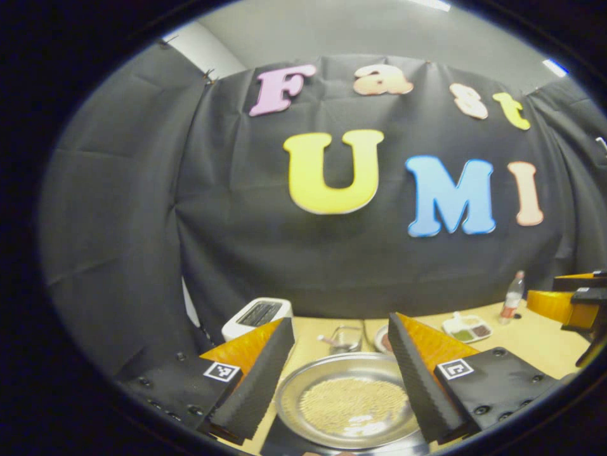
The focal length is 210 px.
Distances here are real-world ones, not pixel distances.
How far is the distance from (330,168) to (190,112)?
0.969 m

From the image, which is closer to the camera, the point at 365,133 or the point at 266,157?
the point at 365,133

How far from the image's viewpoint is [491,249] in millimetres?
545

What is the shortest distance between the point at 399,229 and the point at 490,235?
0.411 meters

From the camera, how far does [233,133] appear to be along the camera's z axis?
81.4 cm

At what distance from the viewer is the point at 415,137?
2.082 ft

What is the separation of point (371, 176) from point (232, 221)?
57.6 centimetres

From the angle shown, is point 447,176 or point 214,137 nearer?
point 447,176

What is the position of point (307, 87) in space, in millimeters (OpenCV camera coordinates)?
(-17, -723, 712)

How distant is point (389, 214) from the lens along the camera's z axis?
65.6 cm

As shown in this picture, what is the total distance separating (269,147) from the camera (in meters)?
0.770

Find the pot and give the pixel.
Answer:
(349, 400)

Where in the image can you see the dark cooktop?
(275, 439)

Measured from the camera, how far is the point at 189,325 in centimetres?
83.6

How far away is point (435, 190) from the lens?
61.3 centimetres

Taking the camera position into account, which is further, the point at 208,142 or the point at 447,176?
the point at 208,142

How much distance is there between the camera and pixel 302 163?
2.365ft

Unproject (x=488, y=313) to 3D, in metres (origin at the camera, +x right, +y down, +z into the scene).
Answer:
(0.753, 0.415, 0.501)

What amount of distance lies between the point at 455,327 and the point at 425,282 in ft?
0.793
